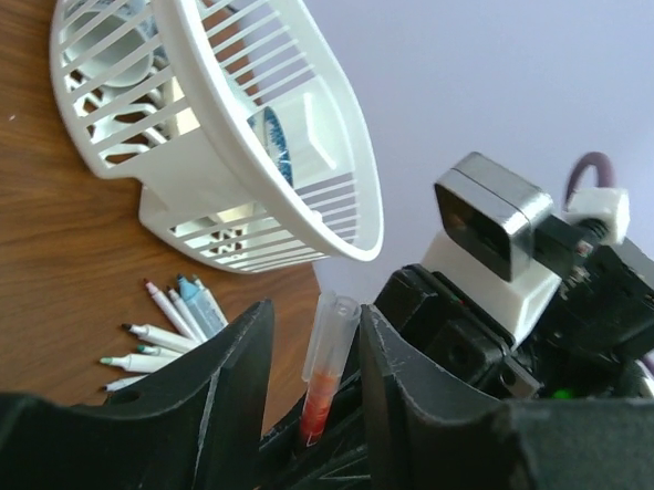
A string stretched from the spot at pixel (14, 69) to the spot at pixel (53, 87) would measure 2.9 cm.
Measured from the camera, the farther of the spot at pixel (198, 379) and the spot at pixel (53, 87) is the spot at pixel (53, 87).
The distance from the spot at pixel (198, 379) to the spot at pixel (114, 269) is 31.4 cm.
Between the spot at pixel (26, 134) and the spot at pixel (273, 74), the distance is 34.3 cm.
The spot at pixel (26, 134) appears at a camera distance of 32.2 cm.
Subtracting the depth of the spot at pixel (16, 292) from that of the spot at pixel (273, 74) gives 30.6 cm.
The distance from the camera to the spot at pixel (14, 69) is 33.0 cm.
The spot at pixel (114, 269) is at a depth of 35.9 cm.
